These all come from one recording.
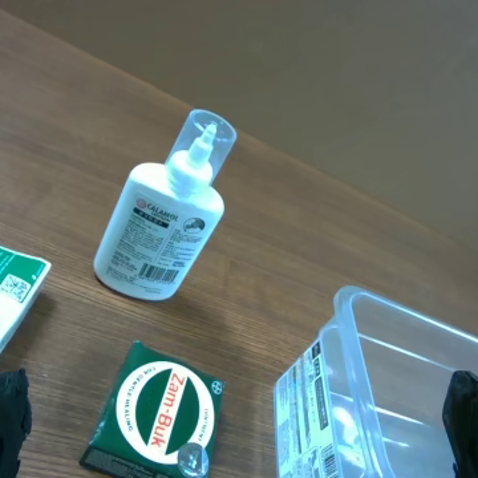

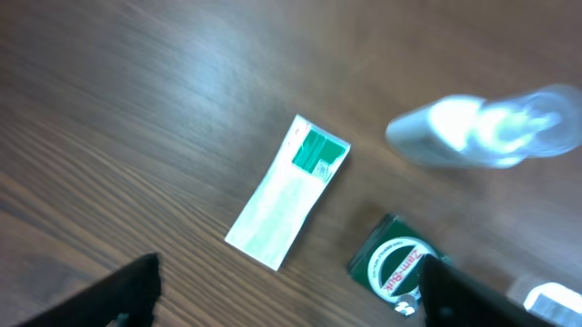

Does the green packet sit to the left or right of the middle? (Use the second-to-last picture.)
left
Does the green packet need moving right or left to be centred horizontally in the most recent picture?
left
